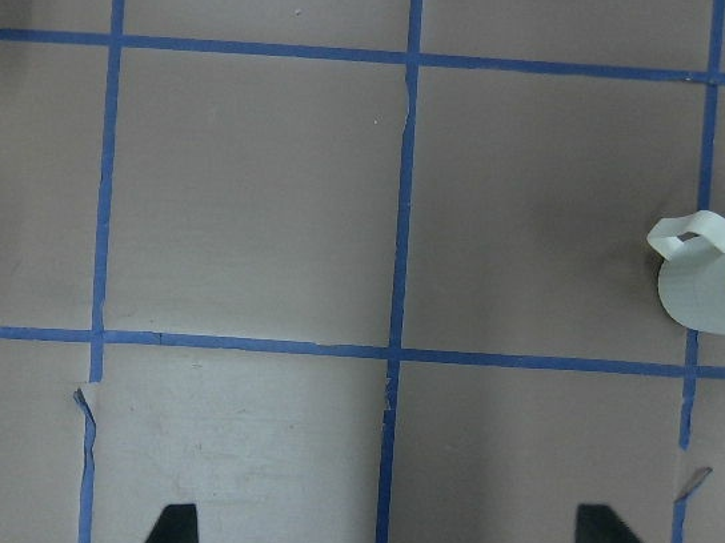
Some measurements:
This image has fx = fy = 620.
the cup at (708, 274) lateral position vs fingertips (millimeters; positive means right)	247
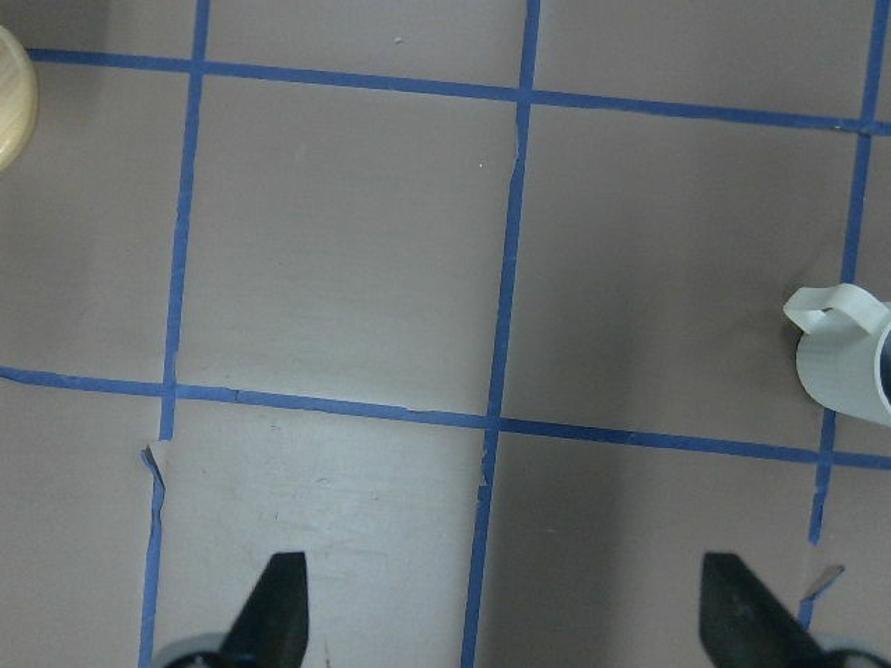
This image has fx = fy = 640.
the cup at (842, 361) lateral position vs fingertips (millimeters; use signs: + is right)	230
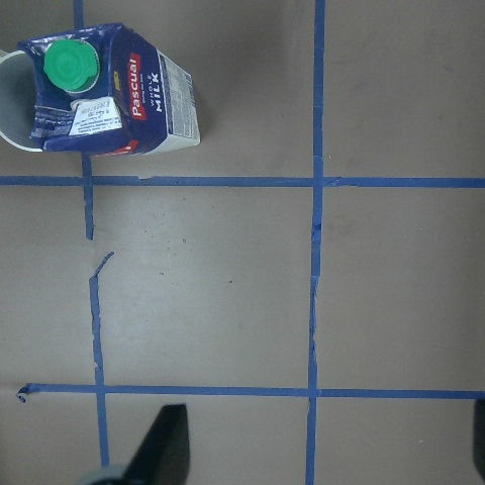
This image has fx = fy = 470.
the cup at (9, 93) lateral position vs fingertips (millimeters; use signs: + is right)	-264
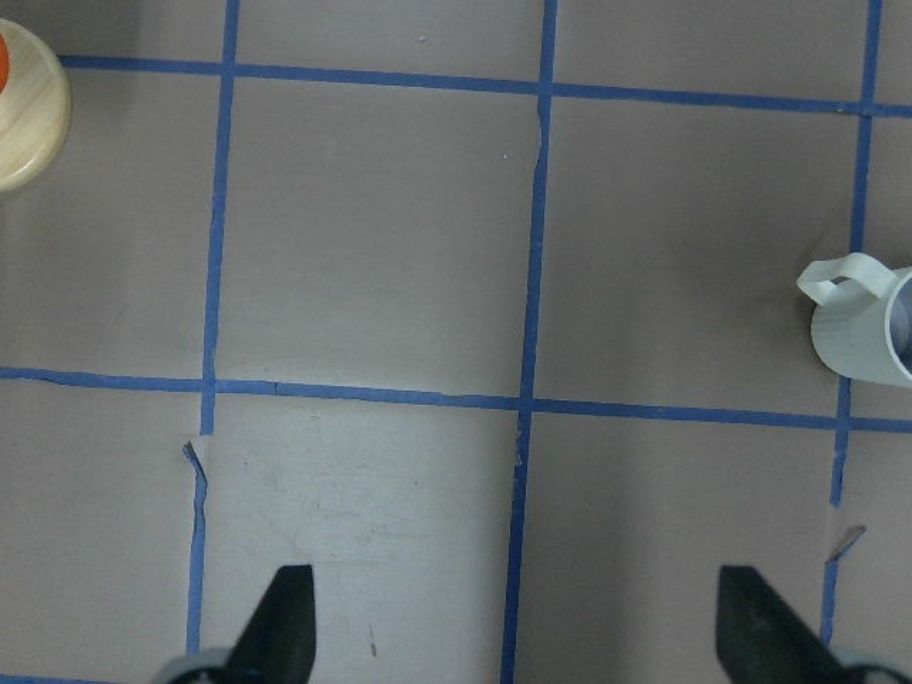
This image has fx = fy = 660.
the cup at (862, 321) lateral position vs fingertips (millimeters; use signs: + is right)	248
